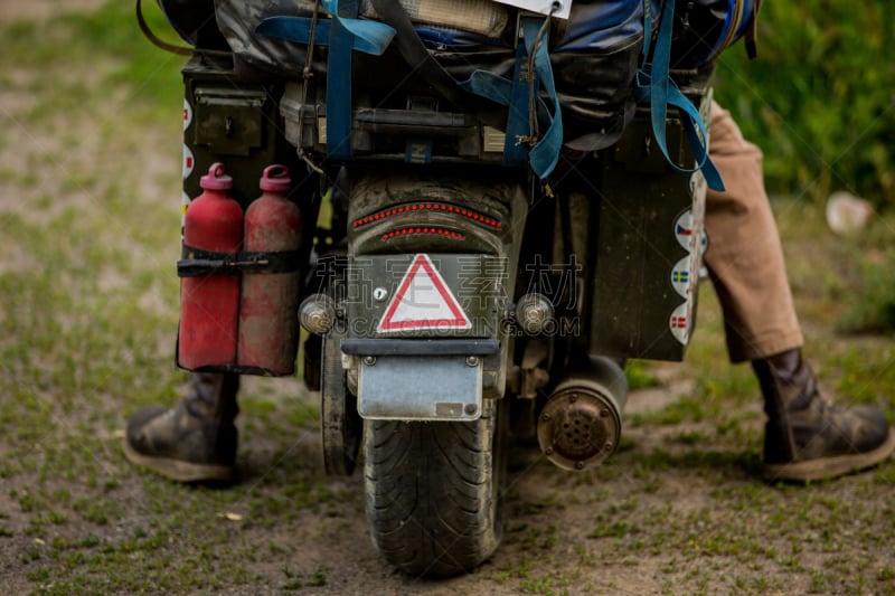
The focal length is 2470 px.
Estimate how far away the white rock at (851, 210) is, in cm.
1225.8
